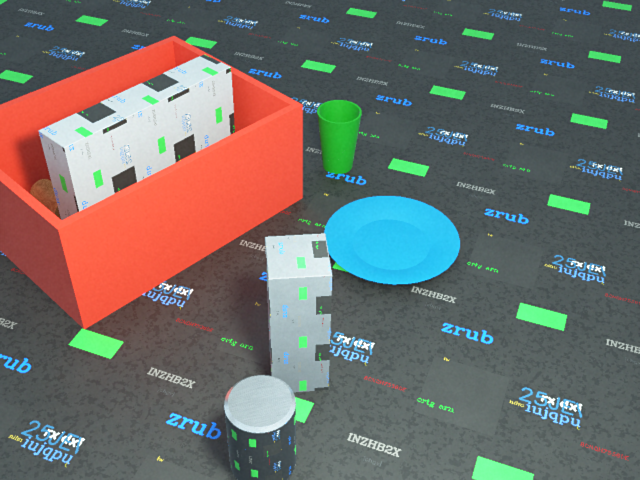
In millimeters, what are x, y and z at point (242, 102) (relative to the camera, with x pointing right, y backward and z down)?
(-120, -1234, -213)

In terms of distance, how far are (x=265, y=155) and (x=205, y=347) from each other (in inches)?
11.58

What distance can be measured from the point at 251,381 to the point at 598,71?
108.6 centimetres

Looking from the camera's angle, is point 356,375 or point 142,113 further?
point 142,113

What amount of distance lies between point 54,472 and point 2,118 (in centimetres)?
52.5

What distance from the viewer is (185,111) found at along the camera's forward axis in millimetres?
1141

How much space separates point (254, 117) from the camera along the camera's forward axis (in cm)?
122.9

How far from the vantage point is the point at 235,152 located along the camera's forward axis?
1093 mm

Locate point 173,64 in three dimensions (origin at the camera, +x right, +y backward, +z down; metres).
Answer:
(-0.242, -1.318, -0.290)

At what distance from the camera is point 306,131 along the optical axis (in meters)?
1.405

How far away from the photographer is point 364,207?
1.223 metres

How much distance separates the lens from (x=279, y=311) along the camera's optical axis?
87.4cm

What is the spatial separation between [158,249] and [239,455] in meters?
0.346

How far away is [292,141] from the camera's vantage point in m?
1.173

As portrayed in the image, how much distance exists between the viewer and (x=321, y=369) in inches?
37.21

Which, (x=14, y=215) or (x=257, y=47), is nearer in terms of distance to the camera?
(x=14, y=215)

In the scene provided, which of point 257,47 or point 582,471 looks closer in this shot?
point 582,471
